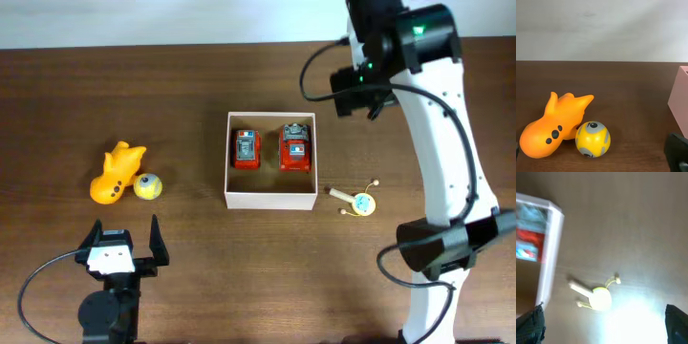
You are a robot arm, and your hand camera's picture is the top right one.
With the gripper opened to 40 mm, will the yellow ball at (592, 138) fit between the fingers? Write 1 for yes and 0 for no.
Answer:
0
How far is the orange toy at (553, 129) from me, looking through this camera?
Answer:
250 mm
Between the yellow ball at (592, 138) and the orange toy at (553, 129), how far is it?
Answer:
64 mm
